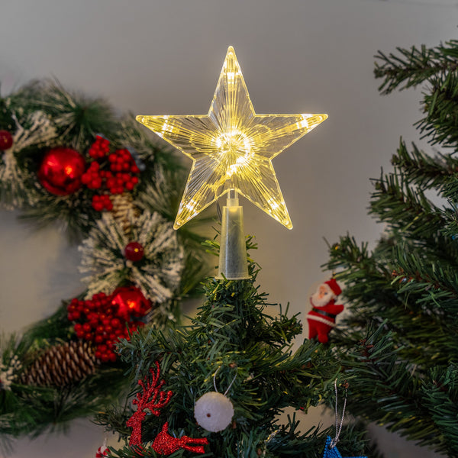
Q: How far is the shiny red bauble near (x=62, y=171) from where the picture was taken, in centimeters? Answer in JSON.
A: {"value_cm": 66.4}
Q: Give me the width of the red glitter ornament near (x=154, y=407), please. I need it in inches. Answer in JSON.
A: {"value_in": 2.2}
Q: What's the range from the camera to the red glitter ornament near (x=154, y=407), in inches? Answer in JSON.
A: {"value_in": 18.1}
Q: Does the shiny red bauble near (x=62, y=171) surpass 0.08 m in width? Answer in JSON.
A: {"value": false}
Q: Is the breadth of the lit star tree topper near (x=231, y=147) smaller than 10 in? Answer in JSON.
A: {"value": true}
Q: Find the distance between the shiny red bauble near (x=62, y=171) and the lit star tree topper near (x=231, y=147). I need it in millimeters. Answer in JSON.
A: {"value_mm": 234}
